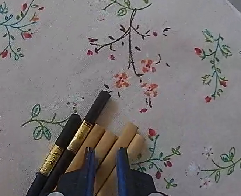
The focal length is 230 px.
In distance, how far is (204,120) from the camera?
150 millimetres

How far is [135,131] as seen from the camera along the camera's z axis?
13.7 cm

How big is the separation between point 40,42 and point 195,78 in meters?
0.107

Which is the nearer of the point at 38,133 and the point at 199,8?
the point at 38,133

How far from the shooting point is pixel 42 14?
14.1 cm

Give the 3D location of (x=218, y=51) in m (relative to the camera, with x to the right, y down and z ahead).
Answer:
(0.073, -0.034, 0.157)

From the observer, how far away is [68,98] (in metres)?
0.137

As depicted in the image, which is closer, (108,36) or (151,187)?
(151,187)

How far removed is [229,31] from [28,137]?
0.166 metres

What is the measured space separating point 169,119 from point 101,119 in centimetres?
4.5

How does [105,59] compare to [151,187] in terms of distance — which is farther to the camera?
[105,59]

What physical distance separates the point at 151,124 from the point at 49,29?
91mm

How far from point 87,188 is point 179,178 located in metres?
0.078

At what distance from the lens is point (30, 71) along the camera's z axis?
0.444ft

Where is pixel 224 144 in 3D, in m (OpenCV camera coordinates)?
(0.076, 0.033, 0.150)

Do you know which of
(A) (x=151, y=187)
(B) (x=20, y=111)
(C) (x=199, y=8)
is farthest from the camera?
(C) (x=199, y=8)

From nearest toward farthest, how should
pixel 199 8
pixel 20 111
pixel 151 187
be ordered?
pixel 151 187, pixel 20 111, pixel 199 8

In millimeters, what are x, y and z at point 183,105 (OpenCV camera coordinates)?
(42, 5, 148)

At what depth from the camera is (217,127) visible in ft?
0.494

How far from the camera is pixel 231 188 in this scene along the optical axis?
0.148 meters

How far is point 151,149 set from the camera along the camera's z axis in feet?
0.466

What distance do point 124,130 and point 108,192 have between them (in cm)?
4.1

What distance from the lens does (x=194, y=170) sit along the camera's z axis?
0.474 ft
